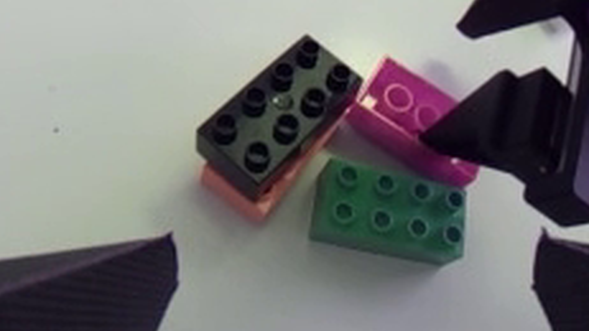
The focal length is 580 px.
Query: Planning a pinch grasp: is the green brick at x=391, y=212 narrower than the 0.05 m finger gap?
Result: Yes
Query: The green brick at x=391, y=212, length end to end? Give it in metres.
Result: 0.065 m
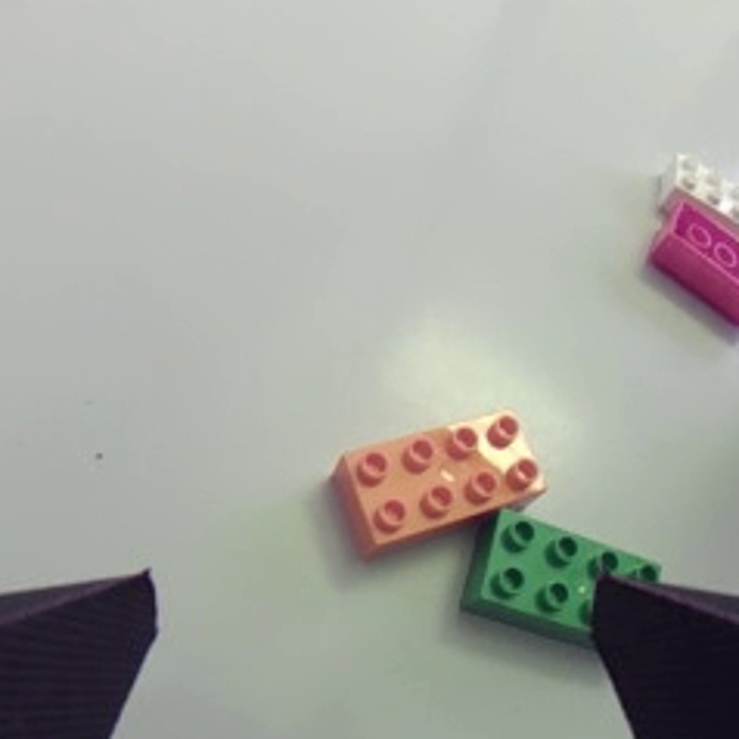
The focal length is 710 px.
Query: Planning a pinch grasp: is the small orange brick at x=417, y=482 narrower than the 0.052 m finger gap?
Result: Yes
